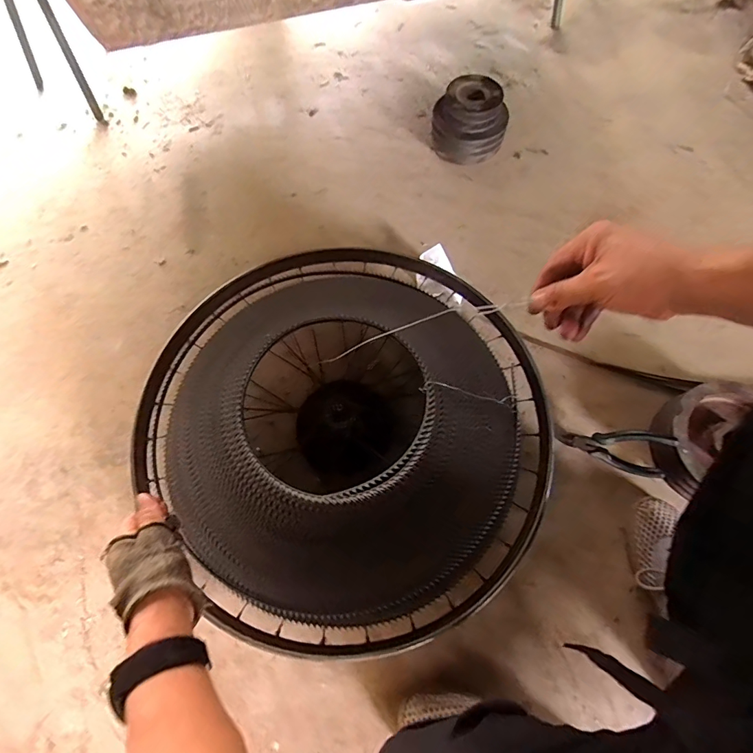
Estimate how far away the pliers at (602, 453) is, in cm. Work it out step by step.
Edge pixels: (555, 429), (677, 445)
Real size parallel to the image plane ≈ 19.7 cm
Size in pixels = sqrt((677 - 555)^2 + (445 - 429)^2) = 123 px
Focal length ≈ 430 px
Depth = focal length * real size / size in pixels = 430 * 19.7 / 123 = 68.9 cm
